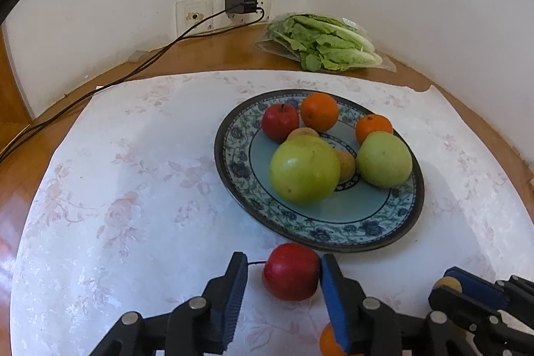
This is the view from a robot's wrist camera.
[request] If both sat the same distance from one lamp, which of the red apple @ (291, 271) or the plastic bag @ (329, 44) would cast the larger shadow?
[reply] the plastic bag
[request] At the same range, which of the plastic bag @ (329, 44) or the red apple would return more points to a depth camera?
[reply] the plastic bag
